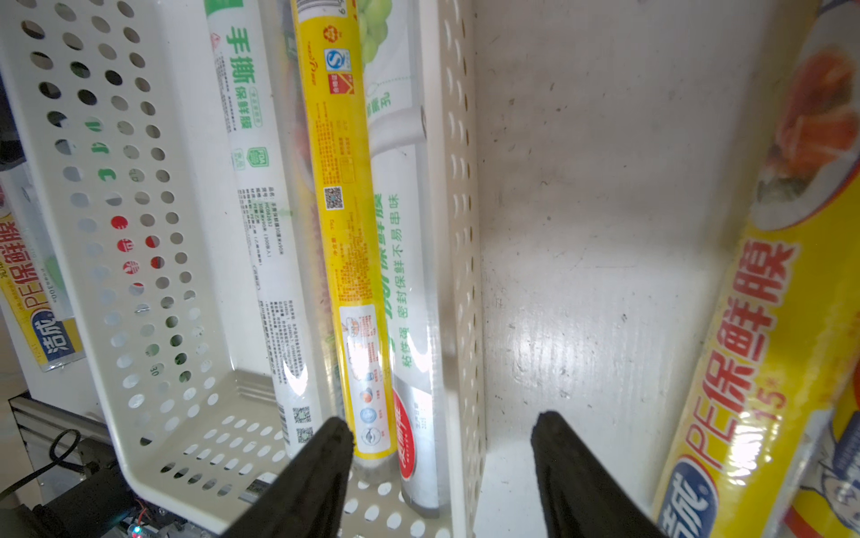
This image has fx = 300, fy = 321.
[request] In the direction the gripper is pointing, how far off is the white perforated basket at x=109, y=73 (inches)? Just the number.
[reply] 6.6
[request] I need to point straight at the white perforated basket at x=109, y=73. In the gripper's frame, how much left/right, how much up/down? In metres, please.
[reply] left by 0.221, up by 0.105
